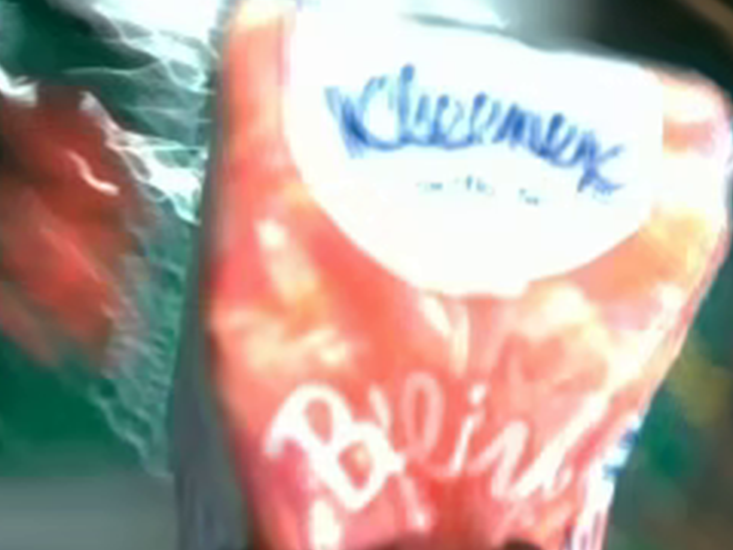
Question: How far back from the lens is the spot at pixel column 80, row 288 in millimeters?
Answer: 263

Question: How far back from the lens is the spot at pixel column 53, row 261 in millimeters?
Answer: 258

Question: How far back from the lens is the spot at pixel column 313, row 484 in millimeters?
Answer: 88

Question: How far back from the lens is the spot at pixel column 358, row 508 in millimeters?
Answer: 88

Question: How far back from the lens is the spot at pixel column 190, row 62 in millimeters?
Answer: 256

Question: How far back from the lens is the spot at pixel column 703, row 524 in millimeters?
Answer: 360

Question: Find the depth of the spot at pixel column 29, row 242. Measure in millimeters.
Answer: 254

